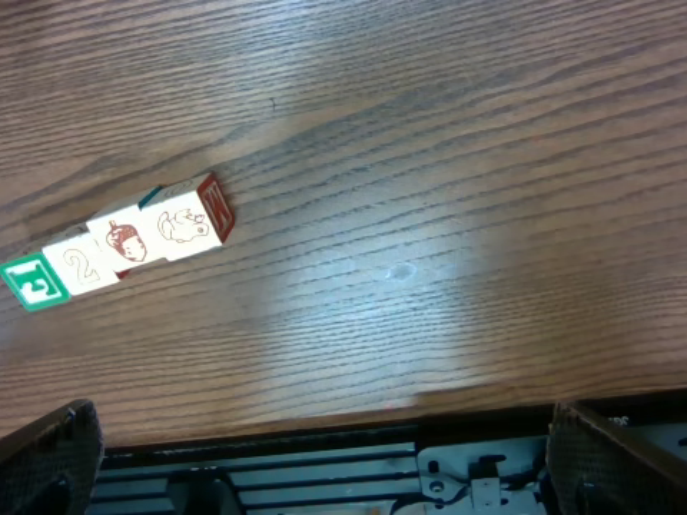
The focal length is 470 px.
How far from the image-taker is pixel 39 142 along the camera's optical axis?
0.231 meters

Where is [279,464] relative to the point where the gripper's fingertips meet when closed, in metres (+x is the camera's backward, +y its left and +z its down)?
(-0.219, 0.039, 0.106)

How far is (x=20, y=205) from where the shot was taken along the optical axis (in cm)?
24.7

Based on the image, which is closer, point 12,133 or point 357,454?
point 12,133

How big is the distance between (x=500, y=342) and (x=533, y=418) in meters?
0.049

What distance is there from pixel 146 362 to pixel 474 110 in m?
0.245

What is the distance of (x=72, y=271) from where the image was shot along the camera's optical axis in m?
0.231

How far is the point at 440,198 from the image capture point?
9.40 inches

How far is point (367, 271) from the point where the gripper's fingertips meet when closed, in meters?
0.168

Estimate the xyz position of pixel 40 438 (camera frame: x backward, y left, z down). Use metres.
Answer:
(-0.073, 0.049, 0.030)

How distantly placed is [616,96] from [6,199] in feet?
1.027

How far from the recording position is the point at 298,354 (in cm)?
28.8

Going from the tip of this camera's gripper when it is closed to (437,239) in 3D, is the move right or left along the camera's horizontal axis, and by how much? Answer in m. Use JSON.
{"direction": "right", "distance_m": 0.054}

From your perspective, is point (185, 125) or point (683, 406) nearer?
point (185, 125)

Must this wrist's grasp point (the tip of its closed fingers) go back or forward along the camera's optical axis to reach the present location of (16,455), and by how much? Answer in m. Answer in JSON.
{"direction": "back", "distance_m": 0.027}

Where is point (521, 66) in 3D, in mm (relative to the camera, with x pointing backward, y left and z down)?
(-209, -79, -85)

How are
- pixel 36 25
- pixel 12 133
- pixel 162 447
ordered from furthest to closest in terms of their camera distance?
1. pixel 162 447
2. pixel 12 133
3. pixel 36 25

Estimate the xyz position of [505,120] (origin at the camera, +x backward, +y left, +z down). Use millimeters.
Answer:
(-220, -76, -64)

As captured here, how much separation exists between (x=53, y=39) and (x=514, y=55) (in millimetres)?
211

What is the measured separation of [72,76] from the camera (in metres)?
0.216

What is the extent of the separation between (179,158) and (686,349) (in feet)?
0.996

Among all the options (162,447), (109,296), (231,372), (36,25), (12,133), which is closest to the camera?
(36,25)

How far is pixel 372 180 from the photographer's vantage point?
23.6 cm

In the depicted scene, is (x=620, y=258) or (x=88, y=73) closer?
(x=88, y=73)

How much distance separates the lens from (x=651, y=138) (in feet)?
0.728

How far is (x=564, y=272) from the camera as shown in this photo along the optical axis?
25.6cm

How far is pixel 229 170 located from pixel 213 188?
13 millimetres
